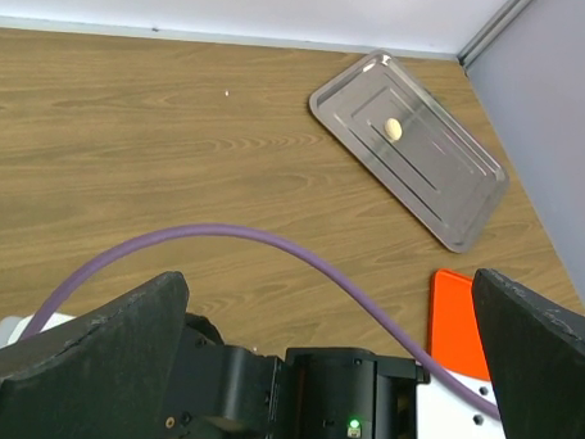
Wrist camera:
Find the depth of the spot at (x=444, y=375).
0.285 m
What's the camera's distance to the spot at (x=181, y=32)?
0.747 m
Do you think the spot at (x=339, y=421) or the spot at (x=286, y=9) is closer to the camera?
the spot at (x=339, y=421)
